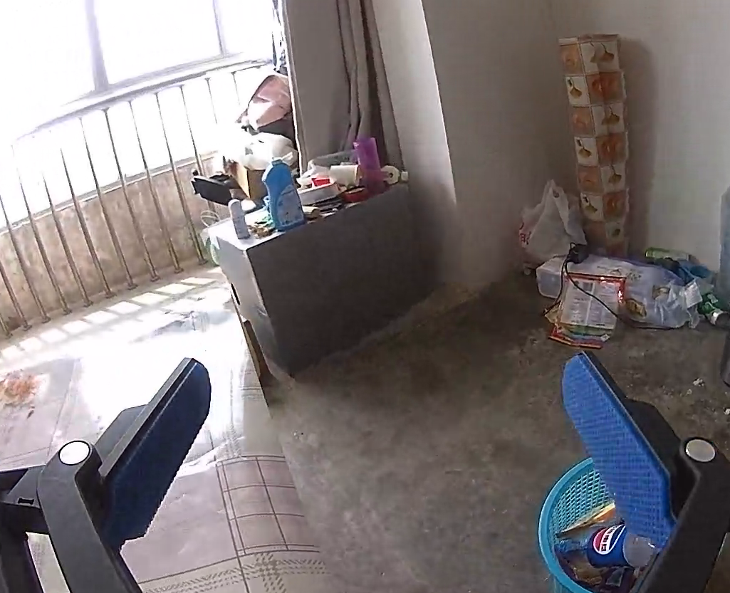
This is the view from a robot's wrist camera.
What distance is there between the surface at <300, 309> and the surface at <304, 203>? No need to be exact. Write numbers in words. thirty-one centimetres
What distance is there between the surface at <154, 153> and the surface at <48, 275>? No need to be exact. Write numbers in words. ninety-five centimetres
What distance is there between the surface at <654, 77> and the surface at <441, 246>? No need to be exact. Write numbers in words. ninety-four centimetres
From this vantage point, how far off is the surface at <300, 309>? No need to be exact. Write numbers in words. one hundred twenty-one centimetres
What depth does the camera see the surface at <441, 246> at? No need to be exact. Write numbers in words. one hundred forty-seven centimetres
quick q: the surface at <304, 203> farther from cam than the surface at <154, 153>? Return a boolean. false
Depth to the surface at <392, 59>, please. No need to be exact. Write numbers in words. one hundred twenty-nine centimetres
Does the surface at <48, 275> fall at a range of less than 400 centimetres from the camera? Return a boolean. true
